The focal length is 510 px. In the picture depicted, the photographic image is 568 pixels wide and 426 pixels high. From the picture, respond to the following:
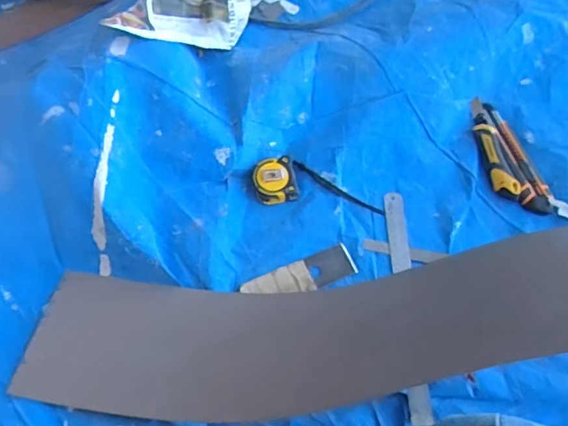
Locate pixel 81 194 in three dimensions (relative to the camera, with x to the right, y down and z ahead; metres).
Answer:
(-0.282, -0.026, 0.710)

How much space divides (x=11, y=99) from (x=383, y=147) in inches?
21.43

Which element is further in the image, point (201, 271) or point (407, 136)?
point (407, 136)

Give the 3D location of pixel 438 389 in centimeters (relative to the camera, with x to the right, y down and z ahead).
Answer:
(20.3, 23.2, 66.7)

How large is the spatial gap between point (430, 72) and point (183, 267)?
0.505 meters

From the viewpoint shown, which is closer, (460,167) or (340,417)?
(340,417)

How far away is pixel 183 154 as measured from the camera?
754 mm

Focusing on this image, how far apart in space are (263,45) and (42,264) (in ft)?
1.619

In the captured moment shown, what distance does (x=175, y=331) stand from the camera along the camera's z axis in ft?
2.355

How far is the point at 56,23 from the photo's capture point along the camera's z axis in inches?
35.87

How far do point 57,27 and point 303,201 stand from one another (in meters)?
0.554

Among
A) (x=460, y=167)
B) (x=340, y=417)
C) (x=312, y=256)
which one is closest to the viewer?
(x=340, y=417)

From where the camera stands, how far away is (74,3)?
0.914 metres

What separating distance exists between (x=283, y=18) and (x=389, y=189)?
386 mm

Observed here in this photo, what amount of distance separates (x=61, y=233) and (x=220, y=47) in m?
0.387

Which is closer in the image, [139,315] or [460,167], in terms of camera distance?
[139,315]

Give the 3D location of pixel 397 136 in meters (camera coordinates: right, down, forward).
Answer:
(0.182, -0.123, 0.813)

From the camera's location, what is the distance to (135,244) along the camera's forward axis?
2.294ft

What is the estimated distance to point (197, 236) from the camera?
73.2cm

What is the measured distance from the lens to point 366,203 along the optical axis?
781mm

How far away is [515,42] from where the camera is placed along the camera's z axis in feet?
2.856

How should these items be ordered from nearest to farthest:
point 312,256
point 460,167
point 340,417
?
point 340,417 < point 312,256 < point 460,167

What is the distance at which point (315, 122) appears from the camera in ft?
2.682
